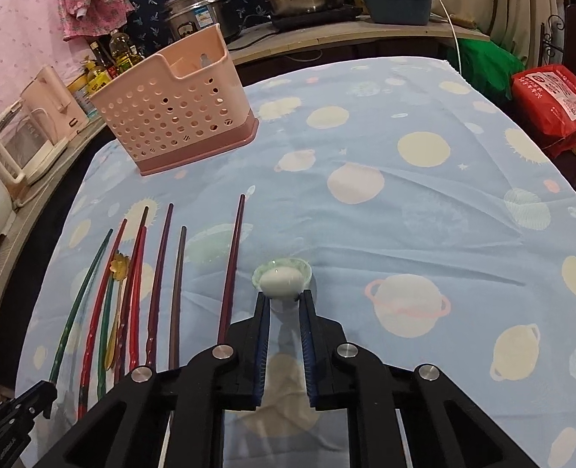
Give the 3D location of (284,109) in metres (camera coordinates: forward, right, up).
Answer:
(0.335, -0.005, 0.170)

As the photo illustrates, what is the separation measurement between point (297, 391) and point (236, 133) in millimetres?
274

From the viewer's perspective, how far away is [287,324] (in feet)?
0.523

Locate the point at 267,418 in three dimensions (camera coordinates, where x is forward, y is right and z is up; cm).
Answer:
(12.5, -1.1, -10.5)

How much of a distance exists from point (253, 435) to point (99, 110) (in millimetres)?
385

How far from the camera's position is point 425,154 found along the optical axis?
21.6 centimetres

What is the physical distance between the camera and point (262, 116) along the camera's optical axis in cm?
33.7

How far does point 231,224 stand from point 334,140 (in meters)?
0.136

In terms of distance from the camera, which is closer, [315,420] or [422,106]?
[315,420]

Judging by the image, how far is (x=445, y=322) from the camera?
131mm

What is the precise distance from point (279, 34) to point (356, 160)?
26.24 inches

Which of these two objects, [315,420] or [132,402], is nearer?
[132,402]

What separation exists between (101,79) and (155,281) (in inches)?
37.14

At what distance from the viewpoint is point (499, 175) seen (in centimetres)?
17.8

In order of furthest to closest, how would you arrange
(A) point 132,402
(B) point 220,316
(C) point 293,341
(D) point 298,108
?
(D) point 298,108 → (B) point 220,316 → (C) point 293,341 → (A) point 132,402

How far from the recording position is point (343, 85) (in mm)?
343

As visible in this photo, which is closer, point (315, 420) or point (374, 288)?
point (315, 420)

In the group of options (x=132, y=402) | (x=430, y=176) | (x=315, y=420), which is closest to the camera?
(x=132, y=402)

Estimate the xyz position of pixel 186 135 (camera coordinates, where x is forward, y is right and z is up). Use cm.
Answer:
(29.3, -12.3, 12.1)

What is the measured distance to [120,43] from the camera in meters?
0.684

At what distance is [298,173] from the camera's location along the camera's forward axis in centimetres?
24.2

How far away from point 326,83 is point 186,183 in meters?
0.256

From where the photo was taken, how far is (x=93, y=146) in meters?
0.548
